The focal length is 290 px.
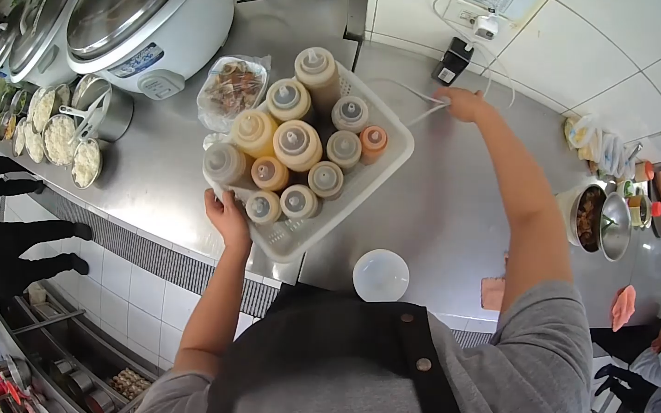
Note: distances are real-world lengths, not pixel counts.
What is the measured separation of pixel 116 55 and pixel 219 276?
0.479 metres

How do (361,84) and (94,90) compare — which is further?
(94,90)

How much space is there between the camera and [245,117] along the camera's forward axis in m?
0.389

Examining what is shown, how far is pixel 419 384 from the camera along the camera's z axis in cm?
20.4

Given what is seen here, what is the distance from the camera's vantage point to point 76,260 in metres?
1.552

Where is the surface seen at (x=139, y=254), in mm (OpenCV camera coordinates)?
(-1256, 337, 1557)

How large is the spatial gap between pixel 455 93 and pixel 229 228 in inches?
20.09

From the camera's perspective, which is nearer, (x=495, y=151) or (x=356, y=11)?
(x=495, y=151)

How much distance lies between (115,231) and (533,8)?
7.531 ft

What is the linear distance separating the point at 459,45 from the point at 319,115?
0.333 metres

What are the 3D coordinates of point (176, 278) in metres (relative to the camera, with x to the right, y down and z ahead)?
(-0.953, 0.461, 1.556)

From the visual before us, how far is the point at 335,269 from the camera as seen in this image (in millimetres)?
620

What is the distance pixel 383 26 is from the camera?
0.551 metres

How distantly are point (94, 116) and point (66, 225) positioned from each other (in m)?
1.882

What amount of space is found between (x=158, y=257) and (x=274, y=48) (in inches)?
56.90

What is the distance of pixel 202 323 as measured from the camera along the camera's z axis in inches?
16.12

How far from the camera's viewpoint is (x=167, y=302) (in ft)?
5.089

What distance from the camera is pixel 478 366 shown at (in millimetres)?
207

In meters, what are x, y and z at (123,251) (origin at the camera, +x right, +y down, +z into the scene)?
(-1.424, 0.336, 1.572)

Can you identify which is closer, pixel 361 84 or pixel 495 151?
pixel 495 151

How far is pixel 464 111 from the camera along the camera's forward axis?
0.470m
